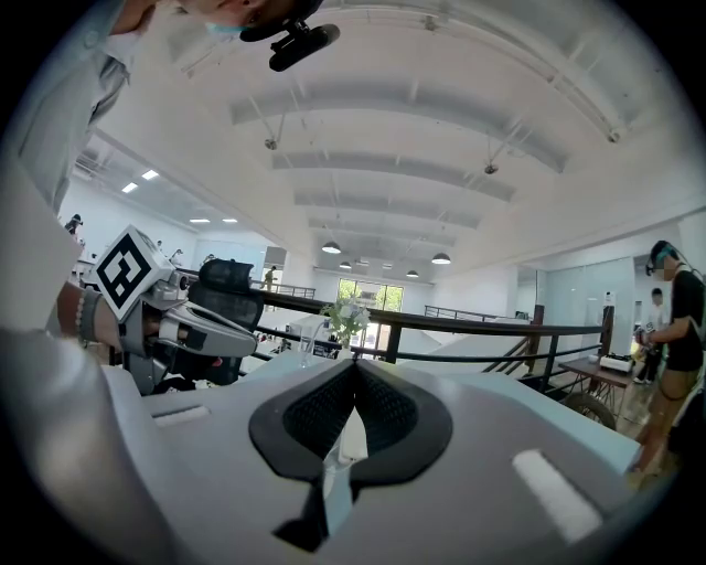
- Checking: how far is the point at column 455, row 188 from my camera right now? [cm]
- About 315.8 centimetres.
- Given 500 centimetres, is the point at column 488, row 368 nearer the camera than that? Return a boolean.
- True
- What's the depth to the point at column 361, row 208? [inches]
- About 178.7 inches.
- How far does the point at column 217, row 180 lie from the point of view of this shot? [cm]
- About 231.3 centimetres.
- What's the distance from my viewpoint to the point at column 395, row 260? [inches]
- About 253.7 inches.
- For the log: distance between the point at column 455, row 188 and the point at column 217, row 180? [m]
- About 4.876 metres.
